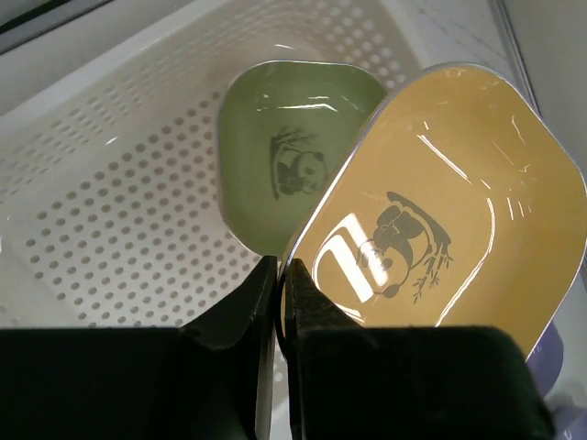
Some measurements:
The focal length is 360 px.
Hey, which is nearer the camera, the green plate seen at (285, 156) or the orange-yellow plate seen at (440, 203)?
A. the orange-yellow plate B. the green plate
A.

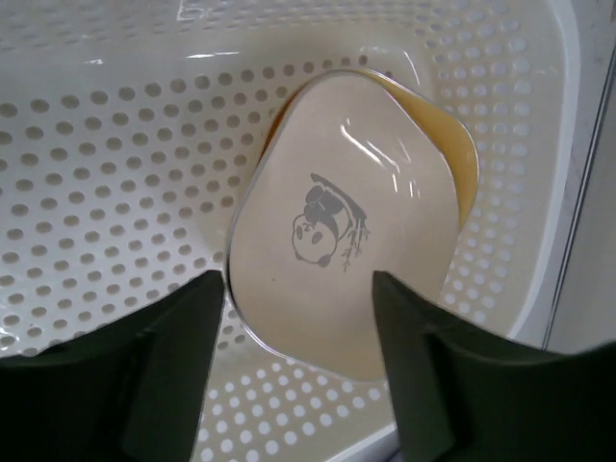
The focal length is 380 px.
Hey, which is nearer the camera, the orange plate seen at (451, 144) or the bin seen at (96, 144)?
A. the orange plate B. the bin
B.

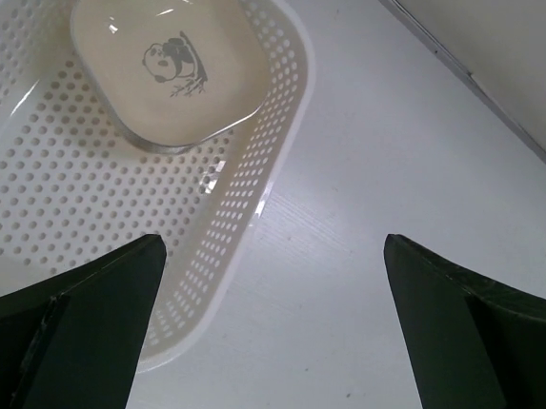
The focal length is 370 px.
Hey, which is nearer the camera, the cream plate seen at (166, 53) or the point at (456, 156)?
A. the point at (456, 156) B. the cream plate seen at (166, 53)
B.

